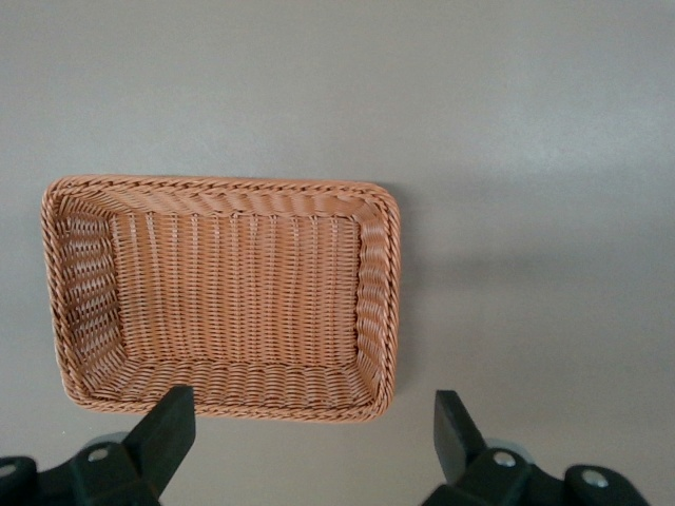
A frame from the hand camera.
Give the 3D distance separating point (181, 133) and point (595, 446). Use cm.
60.4 centimeters
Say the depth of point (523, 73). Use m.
0.419 meters
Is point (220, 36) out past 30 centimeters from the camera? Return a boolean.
True
